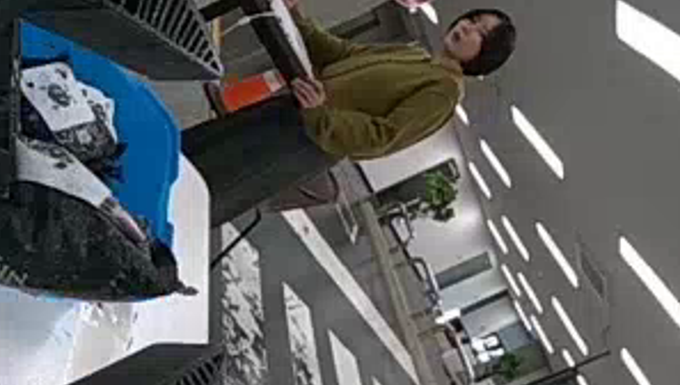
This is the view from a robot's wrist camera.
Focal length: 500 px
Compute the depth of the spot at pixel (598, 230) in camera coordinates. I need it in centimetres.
The camera is 504.3 cm from the spot at pixel (598, 230).
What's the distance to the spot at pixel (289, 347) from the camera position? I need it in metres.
About 3.049 m from the camera.
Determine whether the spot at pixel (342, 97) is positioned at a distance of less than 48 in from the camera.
no
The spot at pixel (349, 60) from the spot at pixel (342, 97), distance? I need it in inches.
Looks like 5.9 in.
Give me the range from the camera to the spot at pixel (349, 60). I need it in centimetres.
About 176.5 cm from the camera.
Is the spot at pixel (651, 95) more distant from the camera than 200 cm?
yes
